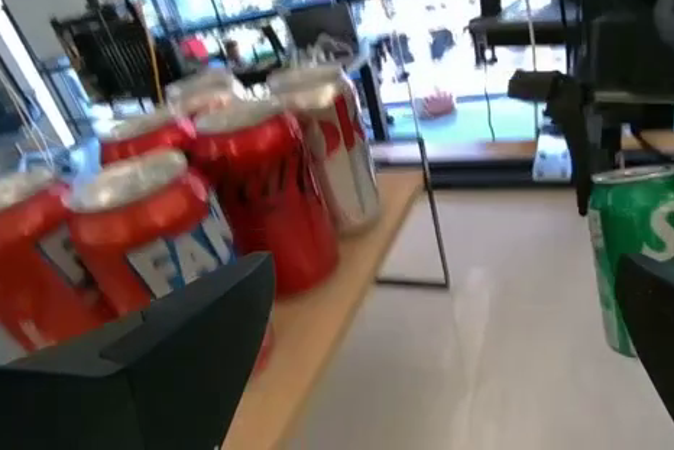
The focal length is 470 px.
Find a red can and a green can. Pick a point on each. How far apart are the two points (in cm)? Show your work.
Red can: pixel (252, 158), depth ≈ 25.8 cm
Green can: pixel (644, 210), depth ≈ 27.7 cm
Gap across the image ≈ 22.9 cm
Depth gap = 27.7 - 25.8 = 1.9 cm
Distance = sqrt(gap across the image^2 + depth gap^2) = sqrt(22.9^2 + 1.9^2) = 23.0 cm
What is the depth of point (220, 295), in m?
0.08
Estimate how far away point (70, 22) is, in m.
2.22
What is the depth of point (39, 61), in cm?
368.5
